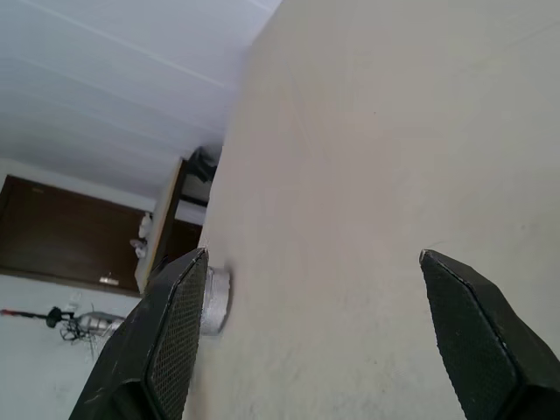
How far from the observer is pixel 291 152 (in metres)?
0.408

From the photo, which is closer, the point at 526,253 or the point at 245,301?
the point at 526,253

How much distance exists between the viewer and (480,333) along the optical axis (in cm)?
7.3

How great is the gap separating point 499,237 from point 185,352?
14.4cm

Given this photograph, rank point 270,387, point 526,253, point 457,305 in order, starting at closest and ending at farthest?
1. point 457,305
2. point 526,253
3. point 270,387

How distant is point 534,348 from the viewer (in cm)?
6.5

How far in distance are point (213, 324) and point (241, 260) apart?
94mm

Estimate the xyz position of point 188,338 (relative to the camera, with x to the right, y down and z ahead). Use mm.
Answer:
(-22, 32, 85)

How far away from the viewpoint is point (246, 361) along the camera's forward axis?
35.8cm

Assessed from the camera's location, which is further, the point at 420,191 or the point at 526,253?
the point at 420,191

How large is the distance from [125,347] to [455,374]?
0.076 m

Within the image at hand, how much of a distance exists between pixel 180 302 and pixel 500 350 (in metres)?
0.067

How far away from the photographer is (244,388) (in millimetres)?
345

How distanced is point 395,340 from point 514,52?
165mm

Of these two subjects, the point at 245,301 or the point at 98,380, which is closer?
the point at 98,380

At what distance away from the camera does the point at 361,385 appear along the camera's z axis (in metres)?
0.203

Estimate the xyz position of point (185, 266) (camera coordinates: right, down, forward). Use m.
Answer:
(-0.025, 0.016, 0.093)

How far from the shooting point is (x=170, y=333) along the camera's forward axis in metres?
0.072

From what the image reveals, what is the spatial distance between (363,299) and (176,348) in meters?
0.170

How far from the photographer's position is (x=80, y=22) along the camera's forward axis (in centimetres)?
90.6

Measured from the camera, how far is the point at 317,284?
0.914 ft

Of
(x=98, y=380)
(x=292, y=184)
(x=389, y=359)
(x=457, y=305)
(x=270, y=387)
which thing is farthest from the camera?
(x=292, y=184)

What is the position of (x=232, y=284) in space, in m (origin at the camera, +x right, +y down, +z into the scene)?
(-0.059, 0.103, 0.463)
